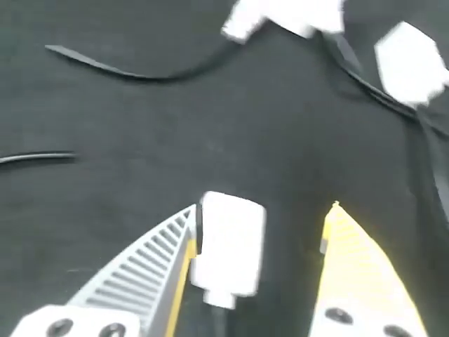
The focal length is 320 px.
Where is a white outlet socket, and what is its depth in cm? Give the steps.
Location: (228, 246)
Opposite edges: (219, 307), (236, 196)
Size in pixels = √((236 − 219)² + (307 − 196)²) = 112 px
Actual size ≈ 5.8 cm
Distance from the camera = focal length × actual size / size in pixels = 320 × 5.8 / 112 = 16.6 cm
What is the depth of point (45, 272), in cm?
16.4
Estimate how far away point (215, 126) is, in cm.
21.0
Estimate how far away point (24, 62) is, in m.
0.194
